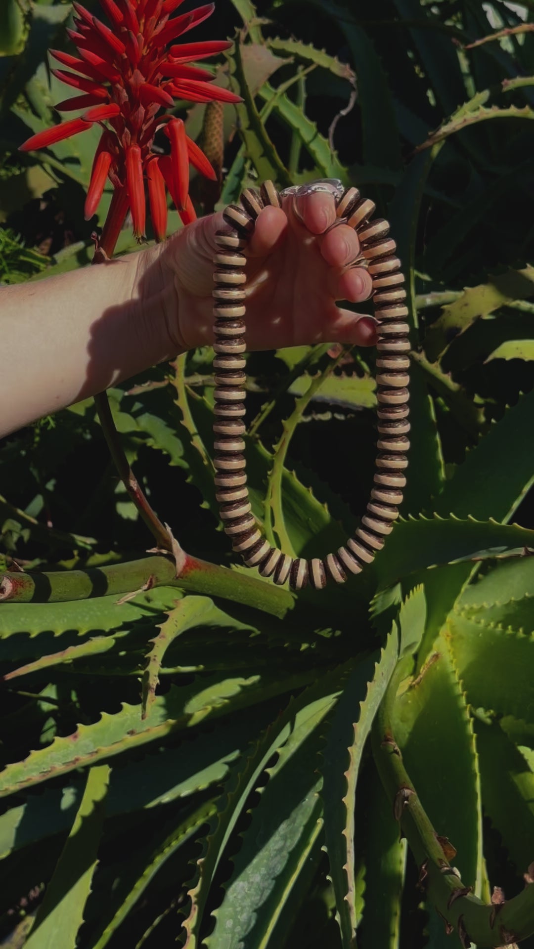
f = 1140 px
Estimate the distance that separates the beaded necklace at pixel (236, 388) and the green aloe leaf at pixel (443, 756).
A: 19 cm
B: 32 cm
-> B
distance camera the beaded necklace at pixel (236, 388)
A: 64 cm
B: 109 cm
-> A
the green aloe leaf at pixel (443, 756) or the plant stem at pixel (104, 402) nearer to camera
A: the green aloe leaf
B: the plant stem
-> B
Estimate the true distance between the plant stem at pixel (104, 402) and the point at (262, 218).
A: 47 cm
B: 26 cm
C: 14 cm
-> C
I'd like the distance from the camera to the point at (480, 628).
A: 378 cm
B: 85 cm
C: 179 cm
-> B
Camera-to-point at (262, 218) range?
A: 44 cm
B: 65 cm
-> B
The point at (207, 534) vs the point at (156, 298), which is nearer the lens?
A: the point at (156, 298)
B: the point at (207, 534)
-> A
